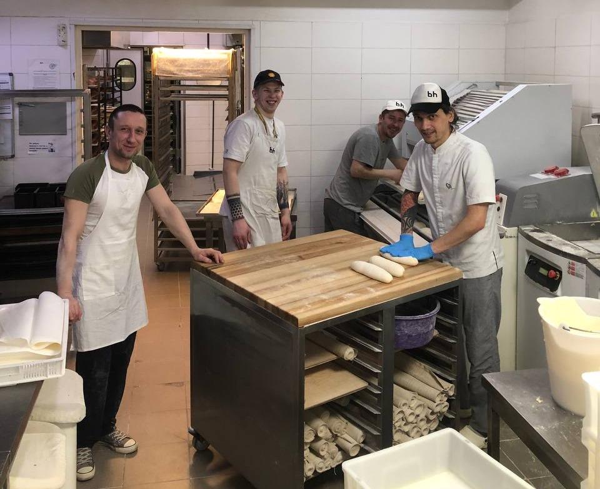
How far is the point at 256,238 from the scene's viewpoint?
3.95m

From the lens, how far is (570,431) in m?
1.78

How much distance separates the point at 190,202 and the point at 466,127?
10.3ft

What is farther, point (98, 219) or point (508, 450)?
point (98, 219)

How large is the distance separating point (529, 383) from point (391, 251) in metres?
0.99

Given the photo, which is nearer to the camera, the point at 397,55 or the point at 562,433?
the point at 562,433

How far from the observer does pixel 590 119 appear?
4.12 m

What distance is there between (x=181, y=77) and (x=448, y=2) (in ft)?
7.61

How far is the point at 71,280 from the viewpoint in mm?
2855

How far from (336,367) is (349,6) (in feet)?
11.1

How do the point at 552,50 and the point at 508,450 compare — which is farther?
the point at 552,50

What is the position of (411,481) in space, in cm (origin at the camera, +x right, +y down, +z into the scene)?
(26, 56, 167)

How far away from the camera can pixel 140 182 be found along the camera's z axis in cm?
300

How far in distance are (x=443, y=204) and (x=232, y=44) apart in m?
6.60

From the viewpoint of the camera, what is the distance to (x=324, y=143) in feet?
17.9

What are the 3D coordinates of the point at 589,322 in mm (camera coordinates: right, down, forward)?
(797, 215, 1961)

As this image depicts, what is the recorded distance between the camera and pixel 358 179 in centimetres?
480

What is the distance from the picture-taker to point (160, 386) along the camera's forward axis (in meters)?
3.95

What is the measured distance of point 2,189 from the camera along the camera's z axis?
5254 millimetres

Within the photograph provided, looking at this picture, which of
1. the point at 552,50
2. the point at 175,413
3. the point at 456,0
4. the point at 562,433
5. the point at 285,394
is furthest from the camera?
the point at 456,0

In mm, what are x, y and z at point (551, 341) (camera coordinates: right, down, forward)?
(630, 242, 1780)

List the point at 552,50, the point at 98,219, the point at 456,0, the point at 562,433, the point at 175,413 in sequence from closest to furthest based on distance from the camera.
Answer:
the point at 562,433, the point at 98,219, the point at 175,413, the point at 552,50, the point at 456,0

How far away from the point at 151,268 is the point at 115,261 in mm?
3511
